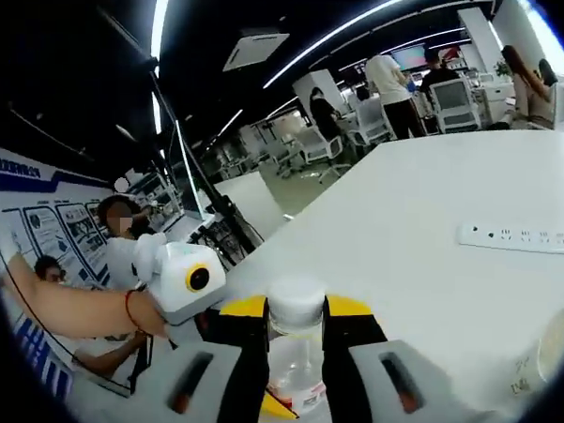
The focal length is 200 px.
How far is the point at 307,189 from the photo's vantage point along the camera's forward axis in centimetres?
315.8

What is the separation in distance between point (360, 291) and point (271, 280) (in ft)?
0.621

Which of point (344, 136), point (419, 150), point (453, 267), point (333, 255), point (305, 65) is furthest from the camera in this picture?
point (305, 65)

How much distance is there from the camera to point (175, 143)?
431mm

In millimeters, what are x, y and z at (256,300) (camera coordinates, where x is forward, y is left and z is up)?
(100, 14, -49)

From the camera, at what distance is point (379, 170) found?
0.592m

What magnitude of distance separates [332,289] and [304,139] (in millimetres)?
2983

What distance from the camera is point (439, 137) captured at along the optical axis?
0.564 meters

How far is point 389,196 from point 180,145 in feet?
1.679

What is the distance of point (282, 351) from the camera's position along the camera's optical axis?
0.749 ft

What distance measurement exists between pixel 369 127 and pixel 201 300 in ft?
9.231

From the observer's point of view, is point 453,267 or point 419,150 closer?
point 453,267

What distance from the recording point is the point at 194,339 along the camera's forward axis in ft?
0.426

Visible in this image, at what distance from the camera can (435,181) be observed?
0.368m

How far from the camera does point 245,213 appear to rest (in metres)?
1.891

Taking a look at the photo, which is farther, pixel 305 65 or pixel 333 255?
pixel 305 65

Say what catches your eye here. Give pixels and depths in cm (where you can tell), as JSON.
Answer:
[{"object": "cap", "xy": [297, 297], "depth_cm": 9.7}, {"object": "white power strip", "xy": [520, 237]}]

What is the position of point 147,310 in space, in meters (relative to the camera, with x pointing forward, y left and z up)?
(0.157, 0.147, -0.108)
